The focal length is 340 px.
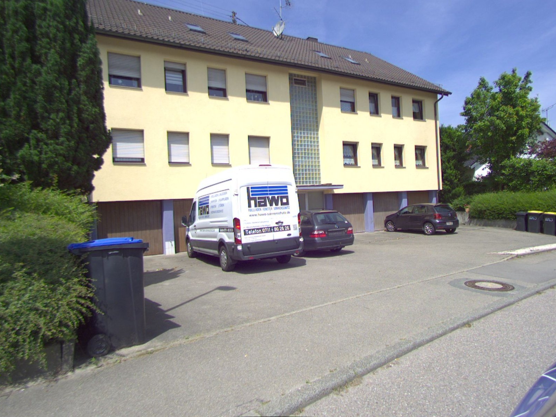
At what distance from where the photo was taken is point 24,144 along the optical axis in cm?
571

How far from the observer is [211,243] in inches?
406

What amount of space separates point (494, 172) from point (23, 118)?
78.9 ft

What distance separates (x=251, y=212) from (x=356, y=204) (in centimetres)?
1133

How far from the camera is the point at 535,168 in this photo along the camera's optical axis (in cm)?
1835

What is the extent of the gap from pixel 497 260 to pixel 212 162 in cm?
1069

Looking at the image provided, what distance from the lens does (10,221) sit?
13.8 ft

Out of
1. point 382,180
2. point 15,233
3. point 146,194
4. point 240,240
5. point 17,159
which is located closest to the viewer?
point 15,233

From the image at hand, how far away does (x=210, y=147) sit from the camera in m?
14.6

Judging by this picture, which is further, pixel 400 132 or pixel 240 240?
pixel 400 132

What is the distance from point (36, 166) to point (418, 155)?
19.7m

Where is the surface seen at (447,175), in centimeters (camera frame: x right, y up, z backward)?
(1078, 204, -2203)

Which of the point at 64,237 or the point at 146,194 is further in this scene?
the point at 146,194

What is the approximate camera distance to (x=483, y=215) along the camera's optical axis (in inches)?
773

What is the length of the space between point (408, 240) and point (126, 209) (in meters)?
11.3

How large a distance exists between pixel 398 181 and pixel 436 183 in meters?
3.41

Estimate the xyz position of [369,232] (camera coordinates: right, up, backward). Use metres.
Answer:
(4.80, -1.24, -18.10)

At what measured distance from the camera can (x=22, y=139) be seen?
5676 mm

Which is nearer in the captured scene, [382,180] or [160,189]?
[160,189]

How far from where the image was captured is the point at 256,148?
15.7 m

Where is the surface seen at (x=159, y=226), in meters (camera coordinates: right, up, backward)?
(-4.76, -0.69, -13.83)

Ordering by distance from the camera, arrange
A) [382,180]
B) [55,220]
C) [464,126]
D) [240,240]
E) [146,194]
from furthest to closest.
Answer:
[464,126] → [382,180] → [146,194] → [240,240] → [55,220]

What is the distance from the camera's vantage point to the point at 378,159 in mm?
19474
